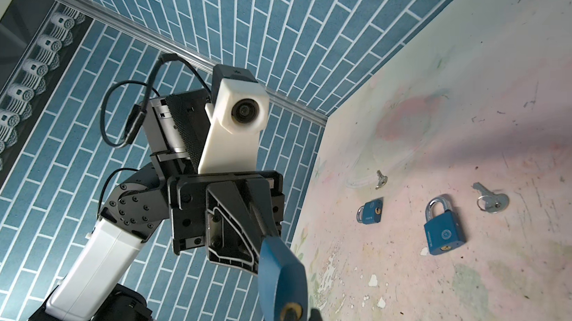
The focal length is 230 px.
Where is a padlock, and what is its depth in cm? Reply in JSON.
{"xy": [444, 233], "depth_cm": 25.4}
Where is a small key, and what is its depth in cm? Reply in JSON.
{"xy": [497, 201], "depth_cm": 22.6}
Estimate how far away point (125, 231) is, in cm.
25.5
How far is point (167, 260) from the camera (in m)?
0.746
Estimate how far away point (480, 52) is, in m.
0.308
